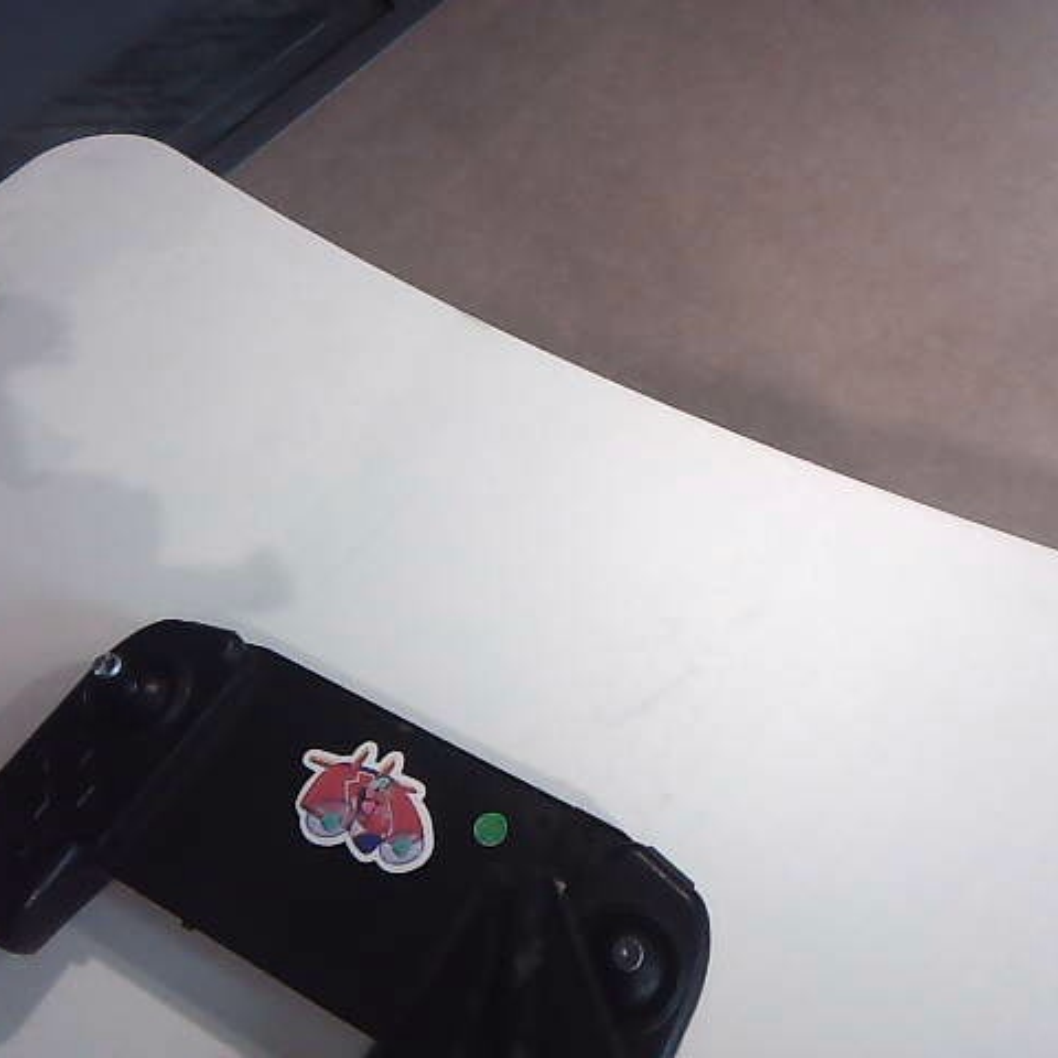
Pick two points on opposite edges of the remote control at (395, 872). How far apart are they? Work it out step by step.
Physical size ≈ 21.5 cm
Opposite edges: (11, 760), (707, 964)
Size in the image = √((707 − 11)² + (964 − 760)²) = 725 px
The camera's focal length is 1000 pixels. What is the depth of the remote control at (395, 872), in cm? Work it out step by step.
Depth = focal length × physical size ÷ size in the image = 1000 × 21.5 ÷ 725 = 29.7 cm
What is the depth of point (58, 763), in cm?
30.2
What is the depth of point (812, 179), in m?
1.645
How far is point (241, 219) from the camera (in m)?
0.486
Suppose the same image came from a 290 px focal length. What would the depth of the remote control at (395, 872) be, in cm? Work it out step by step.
Depth = focal length × physical size ÷ size in the image = 290 × 21.5 ÷ 725 = 8.6 cm
